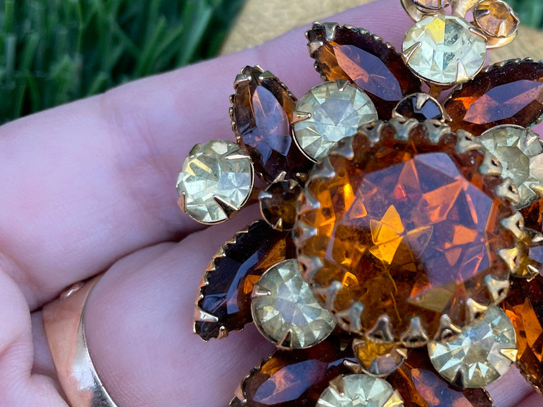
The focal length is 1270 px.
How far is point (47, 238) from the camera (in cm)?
14.7
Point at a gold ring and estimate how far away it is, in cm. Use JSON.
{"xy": [89, 380], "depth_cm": 14.2}
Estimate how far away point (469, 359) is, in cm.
12.9
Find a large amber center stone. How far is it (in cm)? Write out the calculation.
Pixel: (406, 230)
Opposite edges: (342, 326), (468, 135)
Size in the image = √((468 − 342)² + (326 − 135)²) = 229 px
Physical size ≈ 2.2 cm
Distance from the camera = focal length × physical size ÷ size in the image = 1270 × 2.2 ÷ 229 = 12.2 cm
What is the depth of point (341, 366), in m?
0.133
